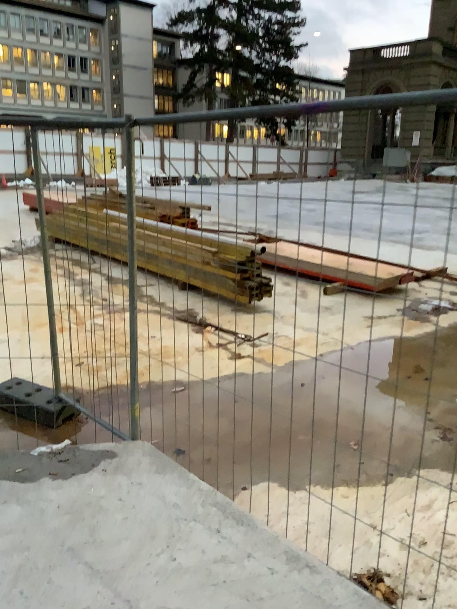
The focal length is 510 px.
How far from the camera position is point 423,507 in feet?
8.48

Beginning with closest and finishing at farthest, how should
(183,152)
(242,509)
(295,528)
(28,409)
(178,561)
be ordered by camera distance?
(178,561) → (183,152) → (295,528) → (242,509) → (28,409)

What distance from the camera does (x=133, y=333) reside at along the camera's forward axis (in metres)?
2.63

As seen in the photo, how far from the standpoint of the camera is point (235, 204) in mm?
2035

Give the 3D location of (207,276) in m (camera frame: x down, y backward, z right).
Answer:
(-0.10, -2.27, -0.09)

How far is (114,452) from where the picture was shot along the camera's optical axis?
8.68ft

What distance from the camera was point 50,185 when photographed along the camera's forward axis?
304 centimetres

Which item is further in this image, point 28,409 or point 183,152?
point 28,409

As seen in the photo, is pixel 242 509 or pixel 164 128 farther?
pixel 242 509

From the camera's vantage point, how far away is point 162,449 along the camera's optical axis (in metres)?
3.23

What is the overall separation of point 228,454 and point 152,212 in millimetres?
1483

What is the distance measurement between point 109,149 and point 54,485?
1.68 m

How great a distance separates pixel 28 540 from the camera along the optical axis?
206 centimetres

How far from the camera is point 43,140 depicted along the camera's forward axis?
9.82 ft

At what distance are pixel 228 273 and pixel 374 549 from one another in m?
1.47

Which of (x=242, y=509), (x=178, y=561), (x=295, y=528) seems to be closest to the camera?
(x=178, y=561)

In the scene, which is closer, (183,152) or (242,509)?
(183,152)

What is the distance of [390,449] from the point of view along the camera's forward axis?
10.0 feet

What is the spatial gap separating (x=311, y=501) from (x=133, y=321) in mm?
1320

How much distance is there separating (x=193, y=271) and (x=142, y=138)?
67cm

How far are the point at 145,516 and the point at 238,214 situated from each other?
4.44 feet

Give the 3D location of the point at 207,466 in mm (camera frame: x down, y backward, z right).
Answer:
(959, -2875, -116)

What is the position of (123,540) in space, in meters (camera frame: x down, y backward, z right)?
(0.99, -2.05, -0.42)
